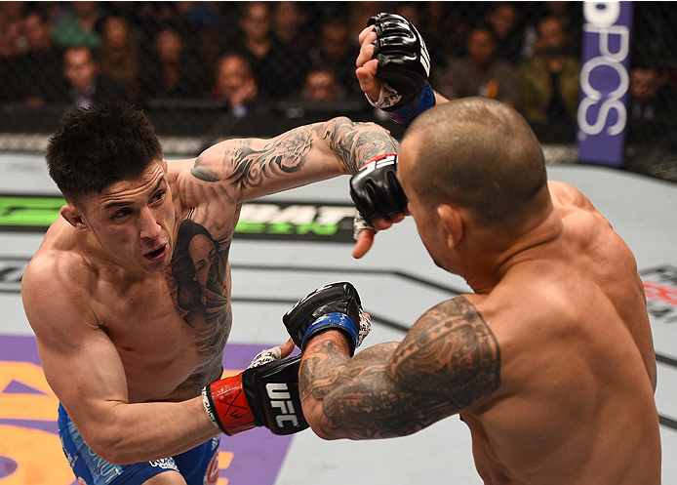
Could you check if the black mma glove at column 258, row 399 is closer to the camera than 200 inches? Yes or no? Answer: Yes
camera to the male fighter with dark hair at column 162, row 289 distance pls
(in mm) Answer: 1898
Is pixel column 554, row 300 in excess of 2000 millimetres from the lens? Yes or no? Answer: No
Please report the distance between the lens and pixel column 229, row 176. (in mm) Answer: 1912
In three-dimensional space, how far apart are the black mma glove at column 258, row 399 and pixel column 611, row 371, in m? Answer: 0.545
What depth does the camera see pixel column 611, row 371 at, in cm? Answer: 148.4
